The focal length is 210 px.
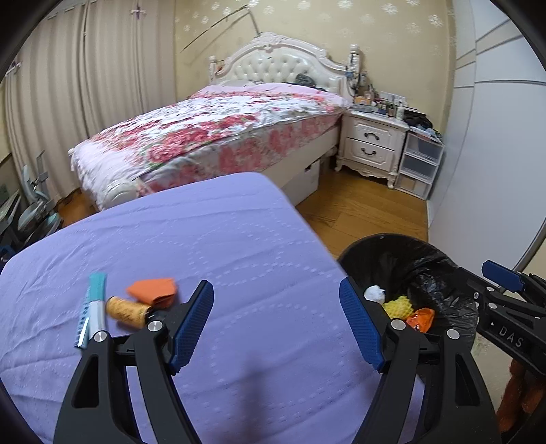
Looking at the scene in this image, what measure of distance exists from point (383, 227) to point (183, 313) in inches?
51.78

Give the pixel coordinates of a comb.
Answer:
(89,309)

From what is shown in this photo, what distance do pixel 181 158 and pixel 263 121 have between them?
1.350ft

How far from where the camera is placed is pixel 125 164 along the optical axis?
1.380 feet

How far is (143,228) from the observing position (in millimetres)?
249

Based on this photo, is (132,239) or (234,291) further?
(132,239)

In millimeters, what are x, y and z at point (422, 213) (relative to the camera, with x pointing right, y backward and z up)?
(1104, -1293, 118)

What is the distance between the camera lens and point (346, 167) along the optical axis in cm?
173.7

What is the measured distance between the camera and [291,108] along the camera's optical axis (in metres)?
0.932

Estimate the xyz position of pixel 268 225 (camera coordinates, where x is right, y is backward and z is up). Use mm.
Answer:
(-9, -248, 5)

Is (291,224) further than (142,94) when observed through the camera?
No

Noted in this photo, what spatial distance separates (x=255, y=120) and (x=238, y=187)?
559 mm

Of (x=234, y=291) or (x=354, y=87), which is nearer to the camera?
(x=234, y=291)

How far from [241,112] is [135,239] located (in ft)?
2.611

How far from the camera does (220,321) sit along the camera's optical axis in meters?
0.159

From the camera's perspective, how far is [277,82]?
178.7 centimetres

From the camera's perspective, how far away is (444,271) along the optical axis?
0.287 m

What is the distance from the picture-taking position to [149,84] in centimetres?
188.2
